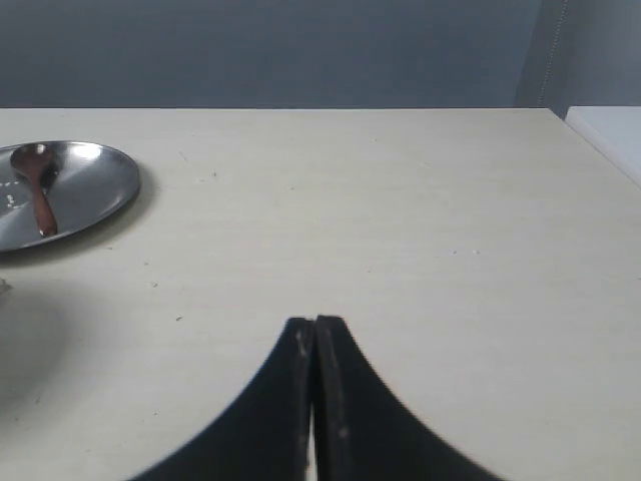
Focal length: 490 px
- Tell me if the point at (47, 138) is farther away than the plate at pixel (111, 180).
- yes
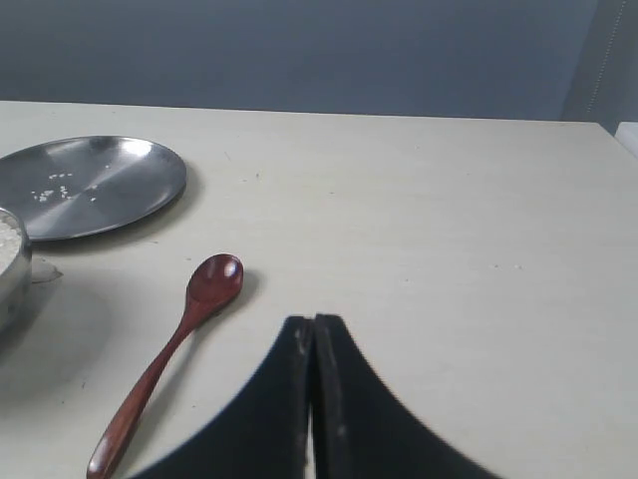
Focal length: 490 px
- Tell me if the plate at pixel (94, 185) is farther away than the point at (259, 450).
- yes
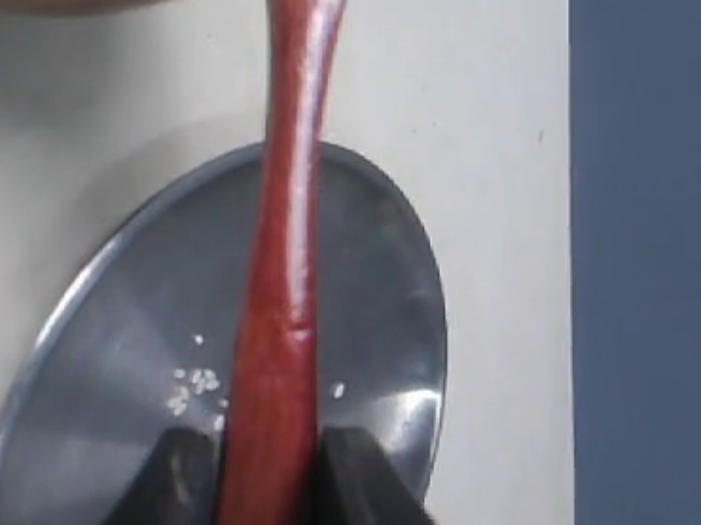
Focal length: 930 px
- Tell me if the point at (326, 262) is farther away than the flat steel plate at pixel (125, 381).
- yes
